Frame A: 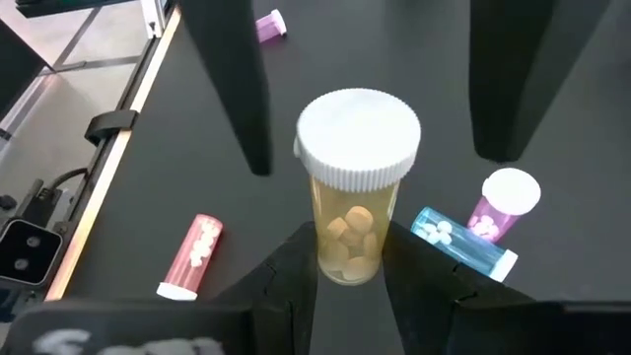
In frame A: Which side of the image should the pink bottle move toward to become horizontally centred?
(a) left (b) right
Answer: b
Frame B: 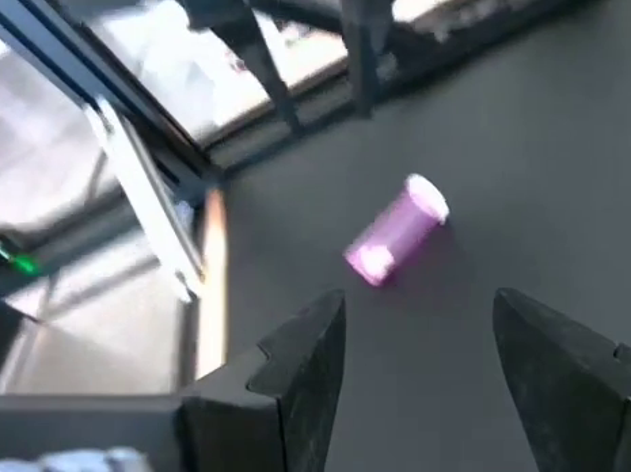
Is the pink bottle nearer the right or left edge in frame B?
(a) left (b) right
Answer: b
